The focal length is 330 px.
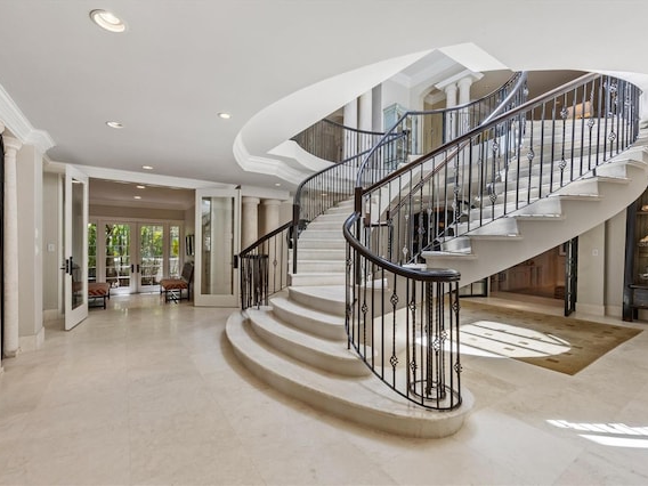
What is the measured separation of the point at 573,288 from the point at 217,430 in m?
6.74

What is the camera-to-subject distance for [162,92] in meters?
2.67

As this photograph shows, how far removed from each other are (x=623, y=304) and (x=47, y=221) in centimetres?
958

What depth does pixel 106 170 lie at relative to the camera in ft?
17.6

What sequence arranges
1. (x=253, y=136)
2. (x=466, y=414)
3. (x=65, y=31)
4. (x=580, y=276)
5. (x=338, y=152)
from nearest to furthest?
1. (x=65, y=31)
2. (x=466, y=414)
3. (x=253, y=136)
4. (x=580, y=276)
5. (x=338, y=152)

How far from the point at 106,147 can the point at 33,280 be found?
1797 mm

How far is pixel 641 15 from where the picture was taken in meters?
1.97

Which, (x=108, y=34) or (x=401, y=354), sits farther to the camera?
(x=401, y=354)

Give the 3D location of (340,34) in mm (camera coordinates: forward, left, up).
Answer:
(1952, -95, 1236)

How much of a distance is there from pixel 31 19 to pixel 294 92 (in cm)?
168

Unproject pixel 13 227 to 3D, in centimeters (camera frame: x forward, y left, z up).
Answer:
(336, 327, 16)

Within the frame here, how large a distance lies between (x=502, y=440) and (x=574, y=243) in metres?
5.64

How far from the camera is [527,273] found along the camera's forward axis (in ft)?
31.8

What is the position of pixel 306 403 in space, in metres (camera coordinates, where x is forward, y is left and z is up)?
(2.60, 0.14, -1.27)

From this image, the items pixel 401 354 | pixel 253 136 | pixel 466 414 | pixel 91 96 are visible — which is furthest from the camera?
pixel 253 136

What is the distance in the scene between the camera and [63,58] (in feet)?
7.07

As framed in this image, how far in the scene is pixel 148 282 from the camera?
367 inches

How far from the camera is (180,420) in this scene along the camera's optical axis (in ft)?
7.71

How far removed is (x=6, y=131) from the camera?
320cm

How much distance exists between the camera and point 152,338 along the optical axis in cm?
431

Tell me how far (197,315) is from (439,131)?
7.97m

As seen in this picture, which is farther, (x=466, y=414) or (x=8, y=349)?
(x=8, y=349)

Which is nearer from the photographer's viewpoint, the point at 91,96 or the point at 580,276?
the point at 91,96
